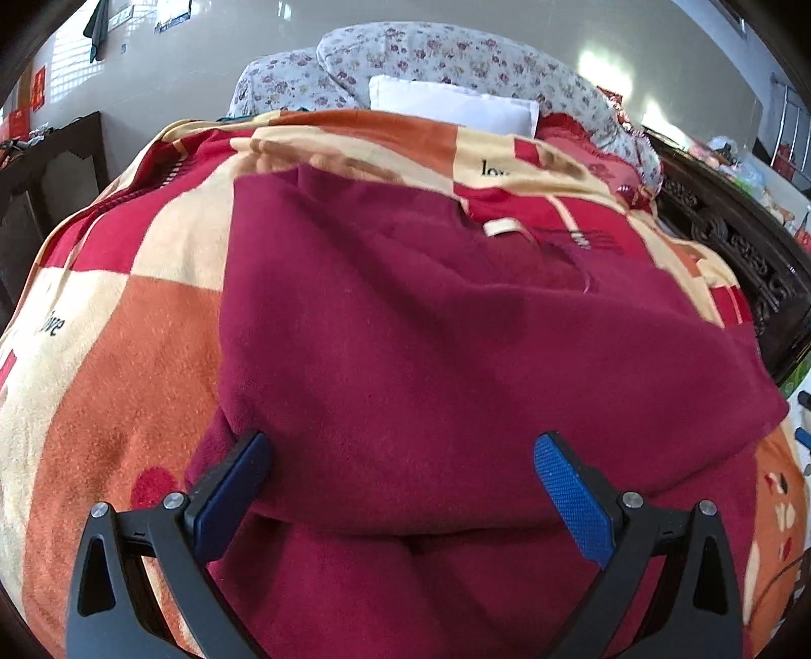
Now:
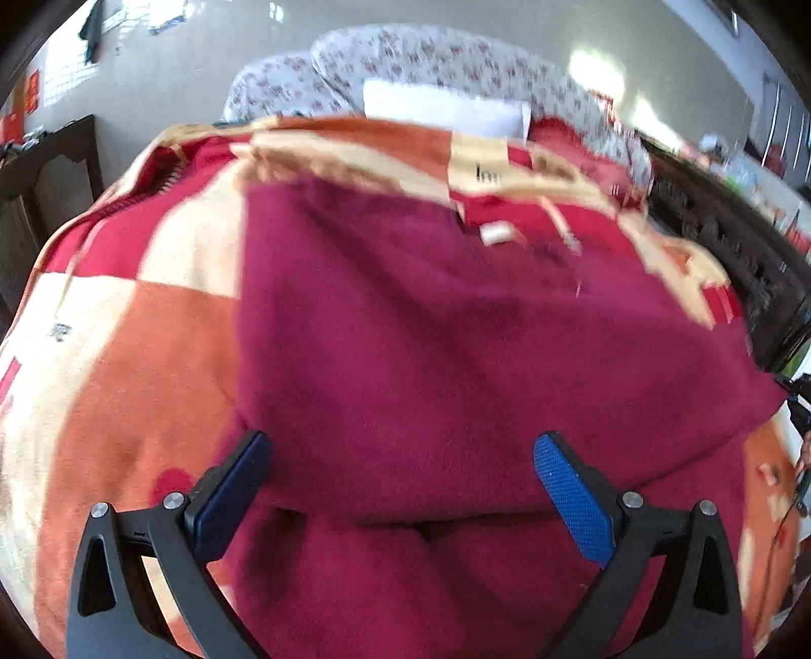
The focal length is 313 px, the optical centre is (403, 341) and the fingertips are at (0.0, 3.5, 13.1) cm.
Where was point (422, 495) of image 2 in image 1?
[417, 504]
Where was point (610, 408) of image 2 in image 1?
[614, 412]
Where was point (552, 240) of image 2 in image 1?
[559, 238]
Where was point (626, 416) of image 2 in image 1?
[630, 420]
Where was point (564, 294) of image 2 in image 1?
[571, 292]
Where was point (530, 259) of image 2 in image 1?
[536, 257]
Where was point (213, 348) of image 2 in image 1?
[200, 344]
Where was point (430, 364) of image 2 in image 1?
[427, 363]
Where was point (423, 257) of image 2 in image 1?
[421, 250]
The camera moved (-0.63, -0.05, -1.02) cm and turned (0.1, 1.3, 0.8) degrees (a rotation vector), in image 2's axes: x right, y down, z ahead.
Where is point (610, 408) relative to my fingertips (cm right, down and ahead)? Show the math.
Match in image 1: (614, 412)
Lens distortion: too large to triangulate
Estimated depth ≈ 14.6 cm
Right of the camera ≈ 11.7 cm
Down from the camera ≈ 3.8 cm
Offset = (right, down, depth) - fingertips = (11.7, 3.8, 14.6) - (0.0, 3.5, 13.1) = (11.7, 0.3, 1.5) cm
If I closed now, would that point be between the fingertips? no
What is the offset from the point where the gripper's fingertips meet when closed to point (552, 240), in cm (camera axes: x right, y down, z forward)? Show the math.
Match in image 1: (559, 238)
Lens distortion: too large to triangulate
Estimated depth ≈ 29.2 cm
Right of the camera ≈ 15.8 cm
Down from the camera ≈ -10.7 cm
Offset = (right, down, depth) - fingertips = (15.8, -10.7, 29.2) - (0.0, 3.5, 13.1) = (15.8, -14.2, 16.1) cm
If I closed now, would that point be between the fingertips? no
